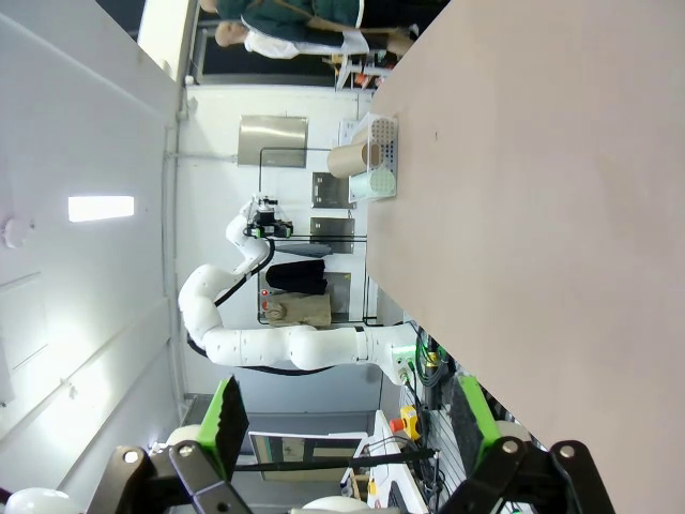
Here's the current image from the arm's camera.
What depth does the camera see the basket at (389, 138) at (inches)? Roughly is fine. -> 35in
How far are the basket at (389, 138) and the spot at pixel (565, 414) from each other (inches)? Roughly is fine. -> 29in
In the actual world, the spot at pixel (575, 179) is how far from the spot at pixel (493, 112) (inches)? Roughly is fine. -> 7in
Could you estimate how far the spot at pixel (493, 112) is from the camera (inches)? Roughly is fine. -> 18in
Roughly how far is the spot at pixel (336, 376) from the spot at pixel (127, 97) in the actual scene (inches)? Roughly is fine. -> 138in
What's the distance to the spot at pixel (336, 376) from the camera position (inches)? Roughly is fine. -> 170in
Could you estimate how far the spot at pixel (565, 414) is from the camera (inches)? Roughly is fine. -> 12in
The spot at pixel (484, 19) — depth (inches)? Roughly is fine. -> 17in
